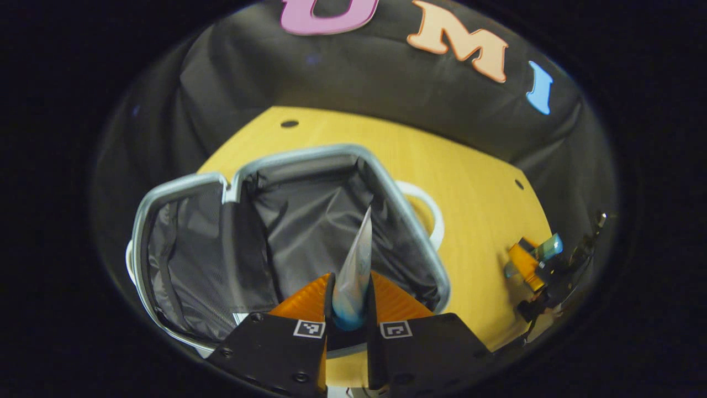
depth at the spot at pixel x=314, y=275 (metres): 0.200
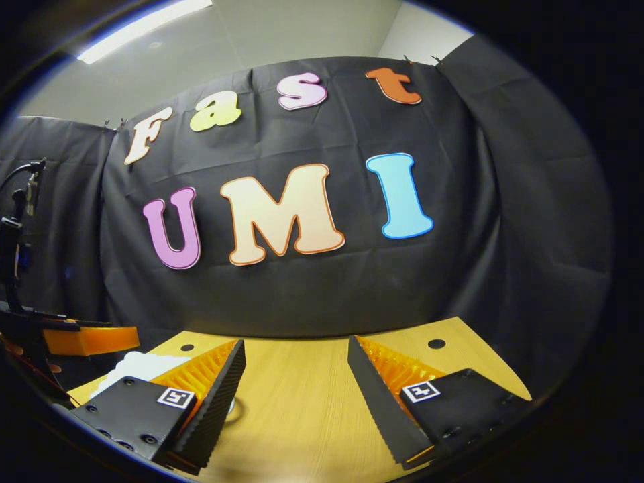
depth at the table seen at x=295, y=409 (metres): 0.335
